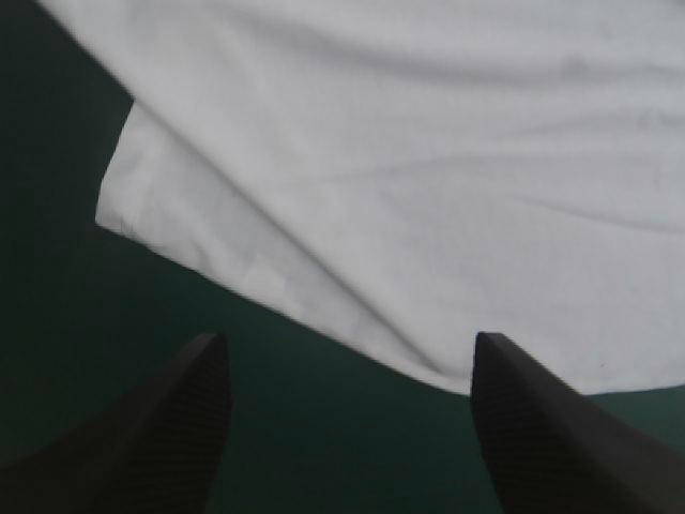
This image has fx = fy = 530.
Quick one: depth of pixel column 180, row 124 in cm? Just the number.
27.7
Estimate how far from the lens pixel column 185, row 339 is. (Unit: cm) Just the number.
28.2
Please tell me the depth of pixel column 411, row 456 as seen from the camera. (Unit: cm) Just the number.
27.1
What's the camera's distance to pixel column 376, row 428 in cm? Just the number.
27.2
